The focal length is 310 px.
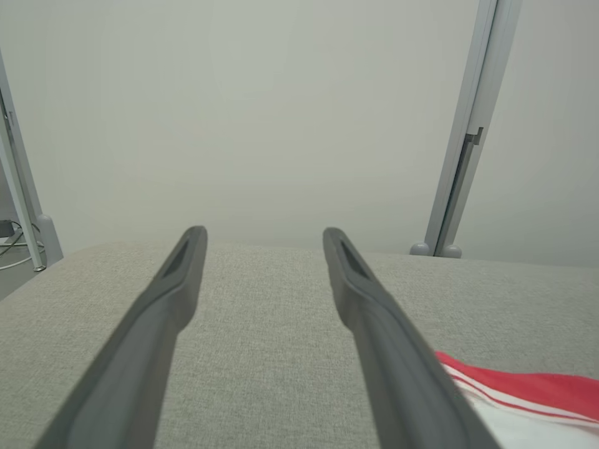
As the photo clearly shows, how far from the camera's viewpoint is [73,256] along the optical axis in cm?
41.8

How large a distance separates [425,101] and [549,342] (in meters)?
0.472

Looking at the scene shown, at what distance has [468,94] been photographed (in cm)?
59.7

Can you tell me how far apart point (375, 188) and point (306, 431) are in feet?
1.817

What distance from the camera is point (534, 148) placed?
631mm

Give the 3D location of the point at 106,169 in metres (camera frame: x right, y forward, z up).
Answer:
(-0.475, 0.708, 0.136)

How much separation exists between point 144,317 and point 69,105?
0.818 meters

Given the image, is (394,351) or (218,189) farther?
(218,189)

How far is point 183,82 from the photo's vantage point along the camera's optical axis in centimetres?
61.1

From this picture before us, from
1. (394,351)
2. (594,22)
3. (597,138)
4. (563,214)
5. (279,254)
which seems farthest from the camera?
(563,214)

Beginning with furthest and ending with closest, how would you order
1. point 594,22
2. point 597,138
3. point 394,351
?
point 597,138 → point 594,22 → point 394,351

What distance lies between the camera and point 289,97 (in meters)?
0.614

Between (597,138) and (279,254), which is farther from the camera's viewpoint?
(597,138)

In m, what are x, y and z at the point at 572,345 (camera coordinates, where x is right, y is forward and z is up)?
(0.240, 0.281, -0.107)

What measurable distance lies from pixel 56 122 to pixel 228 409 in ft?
2.590

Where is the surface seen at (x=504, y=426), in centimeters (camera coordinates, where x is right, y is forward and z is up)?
(13.3, 20.5, -13.1)

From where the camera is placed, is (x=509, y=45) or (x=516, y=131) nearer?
(x=509, y=45)

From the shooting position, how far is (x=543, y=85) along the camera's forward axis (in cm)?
58.0

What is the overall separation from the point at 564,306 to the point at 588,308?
25 mm

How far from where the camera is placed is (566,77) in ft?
1.872

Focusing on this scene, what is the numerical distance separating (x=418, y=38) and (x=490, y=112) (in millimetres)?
201

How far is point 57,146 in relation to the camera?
0.690m

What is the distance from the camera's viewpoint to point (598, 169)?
639 mm
